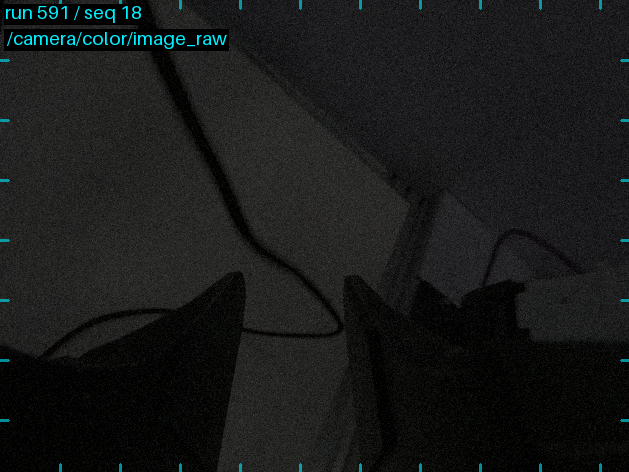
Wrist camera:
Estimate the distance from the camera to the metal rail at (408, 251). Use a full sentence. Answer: The camera's distance to the metal rail at (408, 251) comes out to 20.9 inches.
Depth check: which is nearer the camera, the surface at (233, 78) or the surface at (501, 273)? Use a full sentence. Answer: Of the surface at (233, 78) and the surface at (501, 273), the lower depth value goes to the surface at (233, 78).
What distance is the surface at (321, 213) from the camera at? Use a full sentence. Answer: The surface at (321, 213) appears at a camera distance of 18.1 inches.
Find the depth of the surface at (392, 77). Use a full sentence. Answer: The surface at (392, 77) has a depth from the camera of 20.5 inches.
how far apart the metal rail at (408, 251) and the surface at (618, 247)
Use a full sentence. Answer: In the real scene, the metal rail at (408, 251) and the surface at (618, 247) are separated by 13.0 inches, point to point.
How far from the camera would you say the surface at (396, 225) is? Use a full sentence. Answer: In camera coordinates, the surface at (396, 225) has a depth of 20.6 inches.
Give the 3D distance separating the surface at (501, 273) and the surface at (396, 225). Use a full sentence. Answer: From the surface at (501, 273) to the surface at (396, 225) it is 8.7 inches.
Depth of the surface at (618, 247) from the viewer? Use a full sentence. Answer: The camera is separated from the surface at (618, 247) by 22.5 inches.
